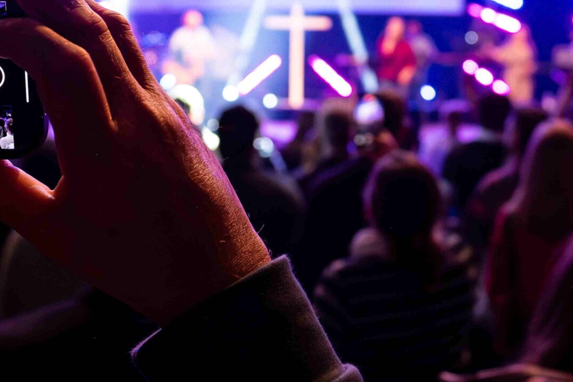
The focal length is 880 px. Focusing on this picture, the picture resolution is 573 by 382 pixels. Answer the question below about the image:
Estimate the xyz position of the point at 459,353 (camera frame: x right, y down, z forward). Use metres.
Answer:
(0.39, 0.37, 2.05)

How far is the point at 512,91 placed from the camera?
10018mm

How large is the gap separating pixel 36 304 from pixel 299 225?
1.25 metres

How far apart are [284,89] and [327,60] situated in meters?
0.65

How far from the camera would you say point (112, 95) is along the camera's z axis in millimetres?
573

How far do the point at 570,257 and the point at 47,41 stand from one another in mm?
1095

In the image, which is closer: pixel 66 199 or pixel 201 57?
pixel 66 199

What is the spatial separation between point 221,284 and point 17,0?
0.24m

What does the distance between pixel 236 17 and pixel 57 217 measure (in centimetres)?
1073

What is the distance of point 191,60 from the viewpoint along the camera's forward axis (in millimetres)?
9763

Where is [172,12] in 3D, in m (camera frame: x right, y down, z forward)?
(-1.43, -2.25, 10.98)

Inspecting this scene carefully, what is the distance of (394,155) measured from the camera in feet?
7.16

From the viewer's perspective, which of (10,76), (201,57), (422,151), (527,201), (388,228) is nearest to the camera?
(10,76)

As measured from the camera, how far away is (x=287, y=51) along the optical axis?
35.7 feet

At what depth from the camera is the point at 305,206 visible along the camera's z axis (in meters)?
3.03

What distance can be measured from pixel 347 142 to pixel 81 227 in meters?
2.93

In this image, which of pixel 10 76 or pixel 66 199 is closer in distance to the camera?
pixel 66 199

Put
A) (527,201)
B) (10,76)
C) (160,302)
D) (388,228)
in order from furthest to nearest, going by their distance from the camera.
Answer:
(527,201) → (388,228) → (10,76) → (160,302)

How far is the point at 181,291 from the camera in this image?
0.55 m

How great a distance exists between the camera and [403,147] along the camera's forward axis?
3976mm

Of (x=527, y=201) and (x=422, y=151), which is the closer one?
(x=527, y=201)

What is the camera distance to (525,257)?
252 centimetres

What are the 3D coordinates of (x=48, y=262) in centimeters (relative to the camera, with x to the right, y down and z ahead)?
(-46, 14, 169)
